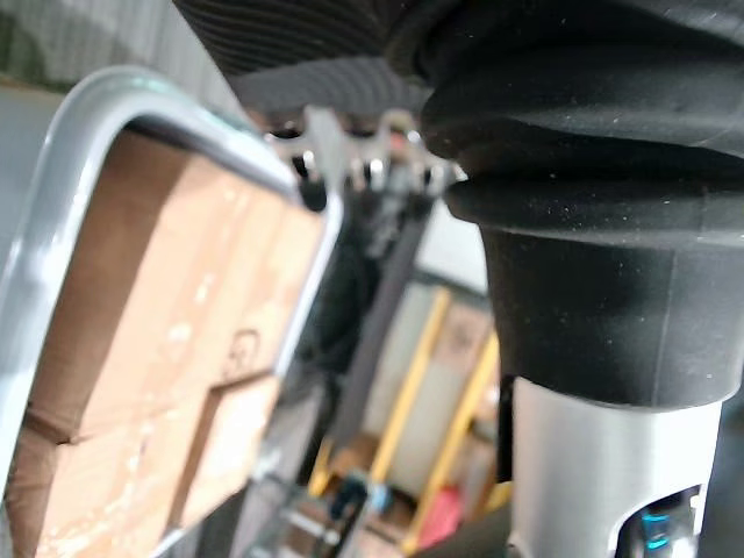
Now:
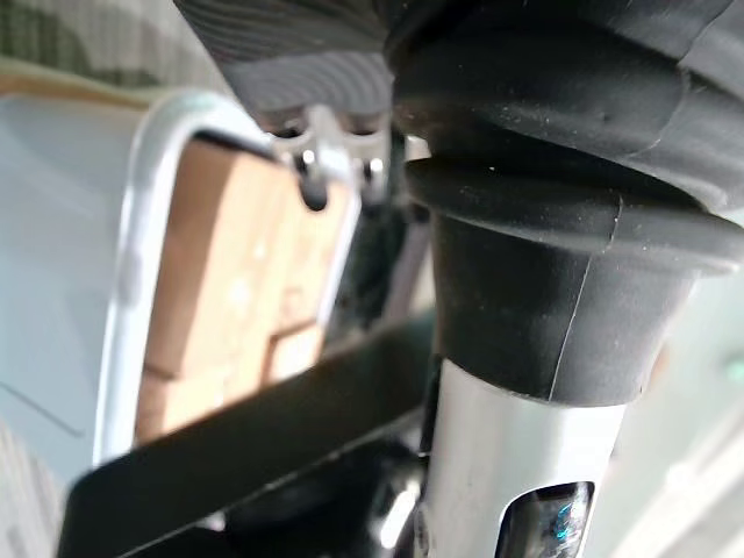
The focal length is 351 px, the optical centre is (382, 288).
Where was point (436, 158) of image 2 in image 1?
on the gripper
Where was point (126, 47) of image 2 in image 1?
[92, 62]
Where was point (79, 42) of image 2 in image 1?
[37, 47]
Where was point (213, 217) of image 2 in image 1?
[150, 228]
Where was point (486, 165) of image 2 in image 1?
on the gripper
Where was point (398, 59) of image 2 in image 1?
on the gripper
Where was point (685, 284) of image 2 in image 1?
out of view
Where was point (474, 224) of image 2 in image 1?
on the gripper
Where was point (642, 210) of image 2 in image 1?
on the gripper
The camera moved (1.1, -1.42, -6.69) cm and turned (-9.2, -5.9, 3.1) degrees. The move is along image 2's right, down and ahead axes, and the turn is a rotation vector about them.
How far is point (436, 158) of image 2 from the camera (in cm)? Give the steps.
Match in image 1: it moves with the camera, so can't triangulate
Estimated depth ≈ 6.5 cm
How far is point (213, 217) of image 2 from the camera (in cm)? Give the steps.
Match in image 1: (150, 228)
Lens distortion: small
With the camera's turn undone = (150, 228) rotated by (9.2, 5.9, -3.1) degrees = (187, 185)
Parallax in y = 185 - 217 = -32 px
Pixels from centre = 185 - 288 = -103 px
Depth = (focal length × move down - pixels from centre × move ahead) / parallax = (351 × (-1.42) - (-103) × (-6.69)) / (-32) = (-498.42 - 689.07) / (-32) = -1187.49 / (-32) = 37.1 cm
